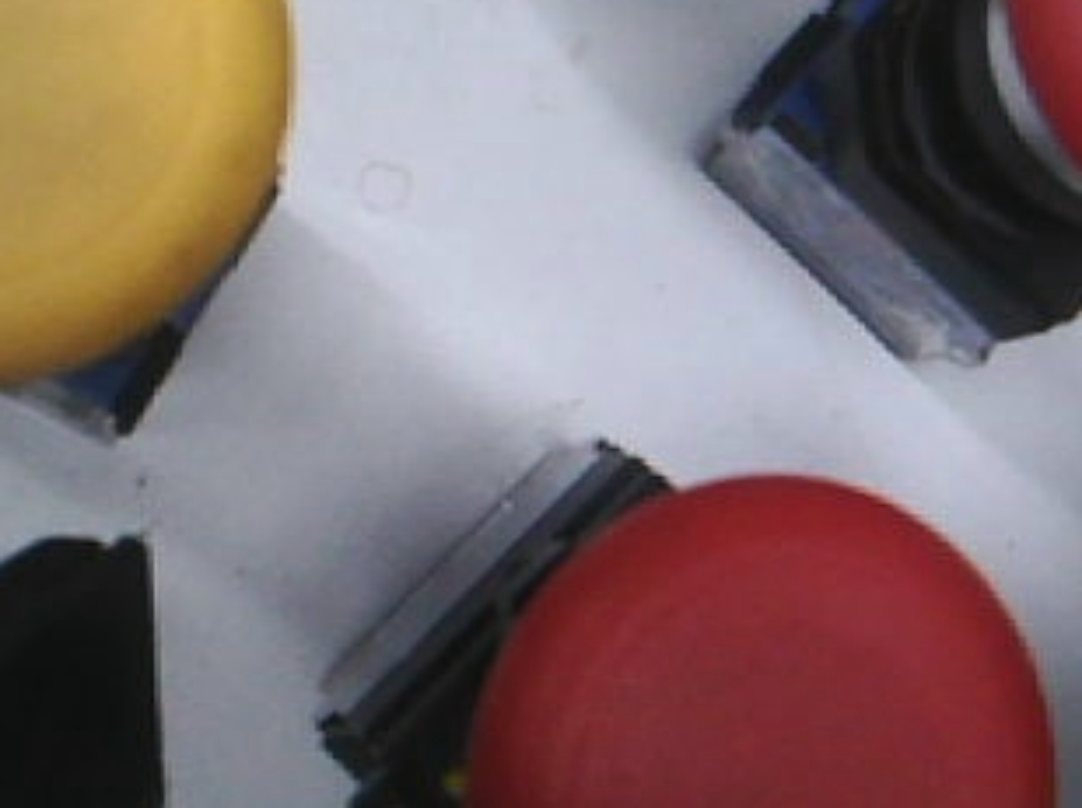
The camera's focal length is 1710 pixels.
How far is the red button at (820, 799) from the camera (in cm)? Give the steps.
Physical size ≈ 3.8 cm
Endpoints: (467, 799), (1052, 799)
Size in pixels = 1052 − 467 = 585 px
Depth = focal length × physical size / size in pixels = 1710 × 3.8 / 585 = 11.1 cm
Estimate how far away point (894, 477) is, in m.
0.192
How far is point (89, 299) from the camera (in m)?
0.096
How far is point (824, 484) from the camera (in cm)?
11.2
